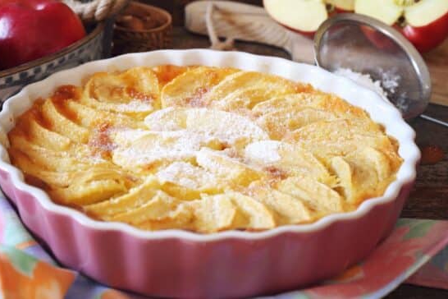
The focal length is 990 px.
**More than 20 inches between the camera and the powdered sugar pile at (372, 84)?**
Yes.

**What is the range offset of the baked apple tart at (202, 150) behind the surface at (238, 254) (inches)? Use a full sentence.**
The baked apple tart at (202, 150) is farther from the camera than the surface at (238, 254) by 3.2 inches.

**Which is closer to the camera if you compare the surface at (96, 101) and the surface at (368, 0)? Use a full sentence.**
Of the surface at (96, 101) and the surface at (368, 0), the lower depth value goes to the surface at (96, 101).

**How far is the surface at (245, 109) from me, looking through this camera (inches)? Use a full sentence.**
Relative to the camera, the surface at (245, 109) sits at a depth of 25.2 inches.

